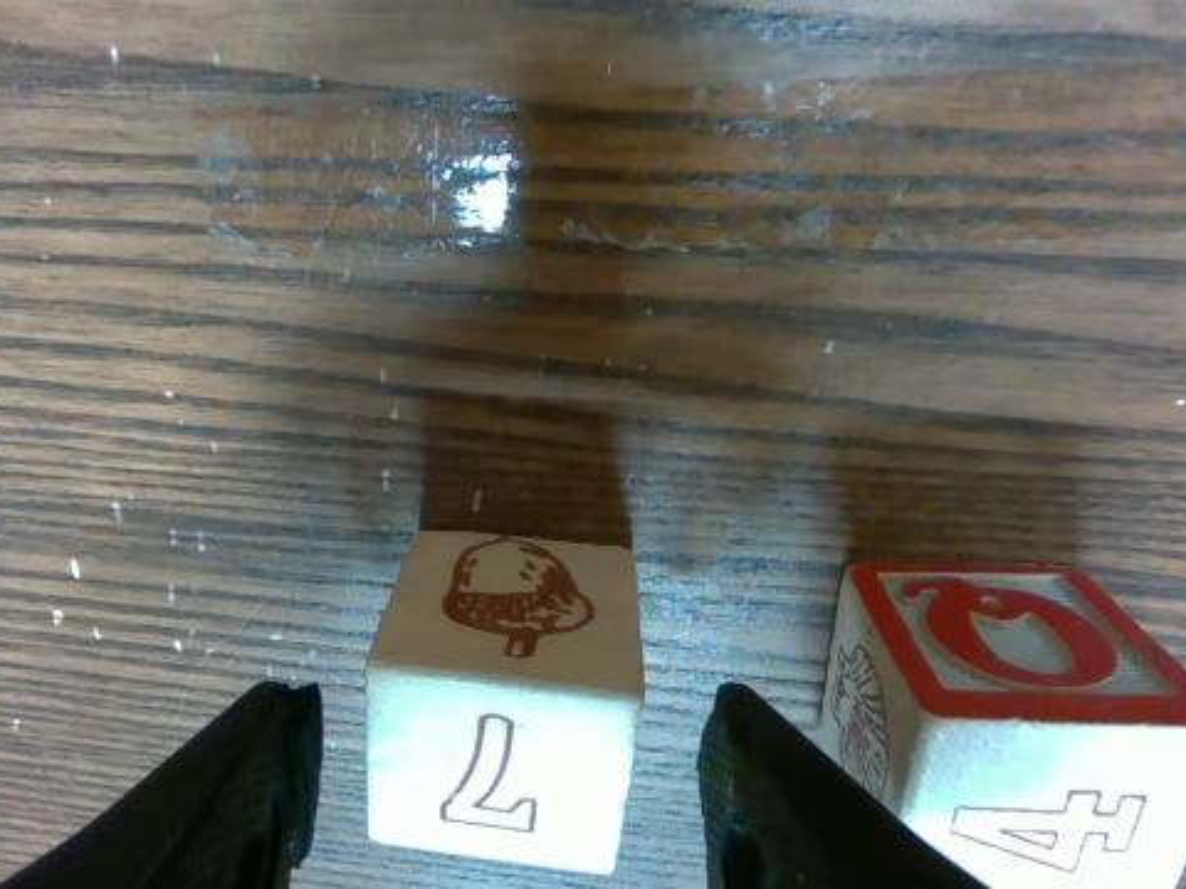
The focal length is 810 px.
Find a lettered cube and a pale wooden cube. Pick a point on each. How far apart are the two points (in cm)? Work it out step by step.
Lettered cube: at (1031, 732), depth ≈ 7.9 cm
Pale wooden cube: at (505, 670), depth ≈ 8.7 cm
Offset across the image ≈ 5.2 cm
Depth offset = 8.7 − 7.9 = 0.8 cm
Distance = √(offset across the image² + depth offset²) = √(5.2² + 0.8²) = 5.3 cm
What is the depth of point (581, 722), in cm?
8.5
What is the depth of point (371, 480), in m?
0.111
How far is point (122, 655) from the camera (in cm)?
13.0
